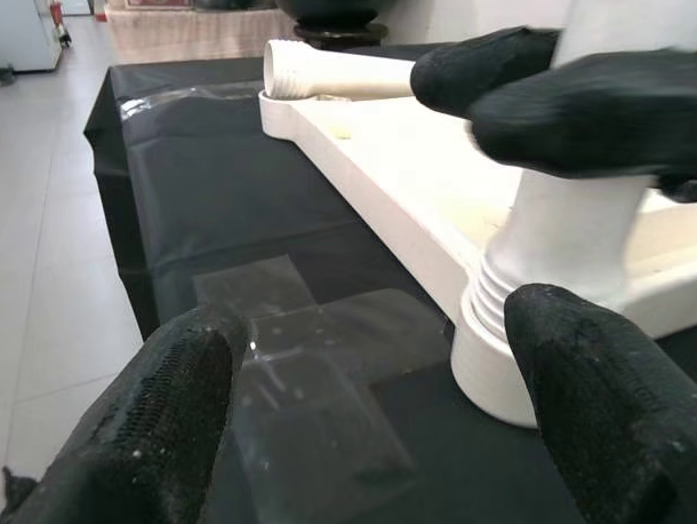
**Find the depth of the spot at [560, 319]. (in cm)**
8.2 cm.

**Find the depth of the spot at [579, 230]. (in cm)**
14.3 cm.

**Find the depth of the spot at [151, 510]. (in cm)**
6.0 cm.

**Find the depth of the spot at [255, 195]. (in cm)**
36.7 cm.

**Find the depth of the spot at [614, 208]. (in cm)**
13.5 cm.

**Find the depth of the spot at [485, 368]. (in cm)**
19.1 cm.

